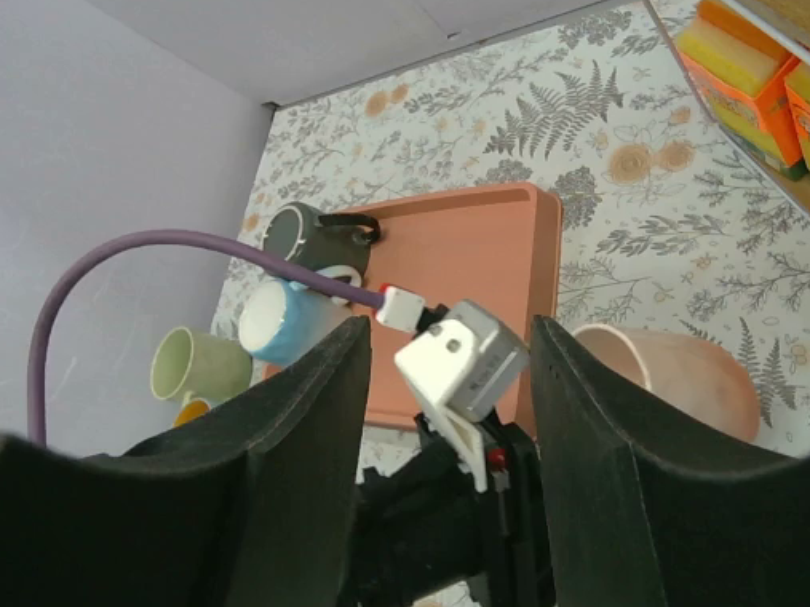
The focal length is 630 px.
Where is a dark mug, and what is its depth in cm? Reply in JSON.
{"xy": [317, 240], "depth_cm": 64.0}
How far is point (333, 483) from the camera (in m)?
0.105
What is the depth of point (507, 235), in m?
0.587
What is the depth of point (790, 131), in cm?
39.7
